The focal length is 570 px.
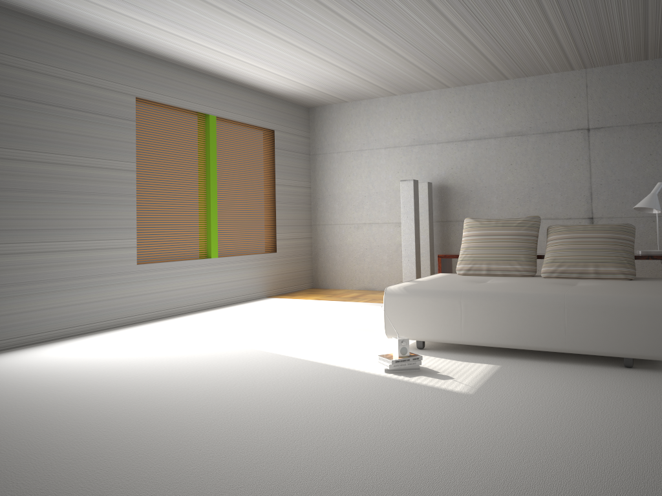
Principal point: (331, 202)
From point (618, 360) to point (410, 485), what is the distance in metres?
2.71

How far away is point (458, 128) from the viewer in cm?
869

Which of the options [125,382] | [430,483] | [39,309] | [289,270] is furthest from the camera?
[289,270]

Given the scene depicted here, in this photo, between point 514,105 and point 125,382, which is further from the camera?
point 514,105

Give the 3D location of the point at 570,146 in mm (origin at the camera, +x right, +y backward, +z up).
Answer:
(3317, -7915, 777)

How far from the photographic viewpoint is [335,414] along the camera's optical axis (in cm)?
319

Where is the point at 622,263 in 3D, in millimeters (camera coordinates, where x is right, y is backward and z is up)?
(2598, -5087, -542)

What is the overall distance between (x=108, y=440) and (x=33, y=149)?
355 centimetres

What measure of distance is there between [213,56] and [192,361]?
3.87m

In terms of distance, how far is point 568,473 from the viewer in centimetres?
238

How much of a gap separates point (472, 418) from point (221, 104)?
5908mm

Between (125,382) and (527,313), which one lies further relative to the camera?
(527,313)

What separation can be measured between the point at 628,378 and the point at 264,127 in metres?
6.28

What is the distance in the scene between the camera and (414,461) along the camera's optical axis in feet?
8.31

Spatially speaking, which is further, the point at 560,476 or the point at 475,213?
the point at 475,213

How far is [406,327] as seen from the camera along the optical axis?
4780mm

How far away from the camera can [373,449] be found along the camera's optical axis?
8.78 feet

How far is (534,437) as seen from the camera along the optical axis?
9.14 feet

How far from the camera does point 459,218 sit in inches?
340

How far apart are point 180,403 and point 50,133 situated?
3434 millimetres

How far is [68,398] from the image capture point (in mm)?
3619

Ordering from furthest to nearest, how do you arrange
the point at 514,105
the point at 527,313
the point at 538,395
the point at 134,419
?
the point at 514,105, the point at 527,313, the point at 538,395, the point at 134,419

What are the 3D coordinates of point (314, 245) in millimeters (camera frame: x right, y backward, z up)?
(-285, -9874, -740)
